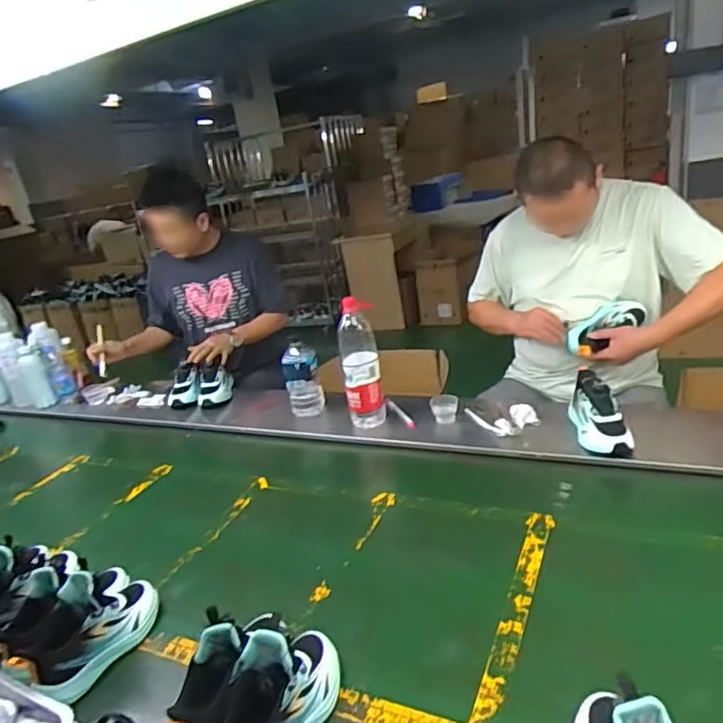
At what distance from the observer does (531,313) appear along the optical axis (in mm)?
1407

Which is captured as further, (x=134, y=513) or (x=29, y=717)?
(x=134, y=513)

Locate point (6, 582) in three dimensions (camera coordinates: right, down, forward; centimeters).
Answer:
(-53.4, 33.3, 85.3)

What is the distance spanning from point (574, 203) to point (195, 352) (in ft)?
3.54

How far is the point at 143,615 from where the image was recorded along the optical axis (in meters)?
0.85

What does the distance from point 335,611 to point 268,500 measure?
1.158ft

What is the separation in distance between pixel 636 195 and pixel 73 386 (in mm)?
1750

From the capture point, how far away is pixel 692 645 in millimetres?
692

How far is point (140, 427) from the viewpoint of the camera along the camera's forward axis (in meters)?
1.64

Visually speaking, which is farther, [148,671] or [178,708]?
[148,671]

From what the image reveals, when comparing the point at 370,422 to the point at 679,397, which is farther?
the point at 679,397

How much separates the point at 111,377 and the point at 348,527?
110.3 centimetres

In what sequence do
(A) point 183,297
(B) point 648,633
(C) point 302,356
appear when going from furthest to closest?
(A) point 183,297 → (C) point 302,356 → (B) point 648,633

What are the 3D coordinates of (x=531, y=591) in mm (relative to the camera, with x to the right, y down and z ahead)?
(246, 333, 820)

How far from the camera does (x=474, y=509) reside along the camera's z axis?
1.02 metres

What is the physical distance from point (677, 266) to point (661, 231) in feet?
0.30

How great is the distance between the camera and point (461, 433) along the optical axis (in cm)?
128.9

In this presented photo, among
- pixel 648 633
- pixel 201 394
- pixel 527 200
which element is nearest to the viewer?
pixel 648 633

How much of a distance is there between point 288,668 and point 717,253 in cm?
124.7

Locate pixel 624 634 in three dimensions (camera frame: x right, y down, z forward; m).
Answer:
(0.333, 0.344, 0.715)

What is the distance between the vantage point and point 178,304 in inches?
71.38

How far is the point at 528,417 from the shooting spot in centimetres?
120.8

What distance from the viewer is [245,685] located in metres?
0.66
